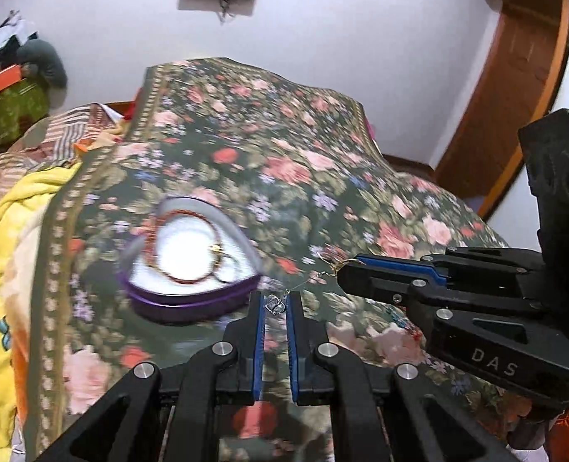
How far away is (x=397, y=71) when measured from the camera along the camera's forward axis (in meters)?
1.456

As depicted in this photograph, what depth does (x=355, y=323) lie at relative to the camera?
0.202 m

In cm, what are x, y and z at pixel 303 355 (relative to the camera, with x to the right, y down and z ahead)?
(0.7, 4.1, 7.7)

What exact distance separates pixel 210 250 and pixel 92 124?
89.7 cm

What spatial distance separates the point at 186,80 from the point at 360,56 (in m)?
1.327

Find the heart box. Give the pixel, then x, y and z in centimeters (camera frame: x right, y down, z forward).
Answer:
(176,305), at (-6.6, 4.5, 14.3)

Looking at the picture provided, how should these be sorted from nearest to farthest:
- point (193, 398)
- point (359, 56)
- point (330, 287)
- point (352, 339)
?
point (193, 398) → point (352, 339) → point (330, 287) → point (359, 56)

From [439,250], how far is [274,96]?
0.636 meters

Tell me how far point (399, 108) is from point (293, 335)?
6.864ft

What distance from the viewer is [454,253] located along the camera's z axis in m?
0.138

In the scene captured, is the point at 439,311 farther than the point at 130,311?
No

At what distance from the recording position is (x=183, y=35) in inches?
40.03

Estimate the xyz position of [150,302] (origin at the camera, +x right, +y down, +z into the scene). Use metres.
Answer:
(-0.082, 0.043, 0.137)

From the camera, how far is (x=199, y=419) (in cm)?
4.8

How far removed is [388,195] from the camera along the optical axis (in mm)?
337

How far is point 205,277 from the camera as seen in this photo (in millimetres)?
167

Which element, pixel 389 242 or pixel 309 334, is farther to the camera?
pixel 389 242

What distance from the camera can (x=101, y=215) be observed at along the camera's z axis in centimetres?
19.8
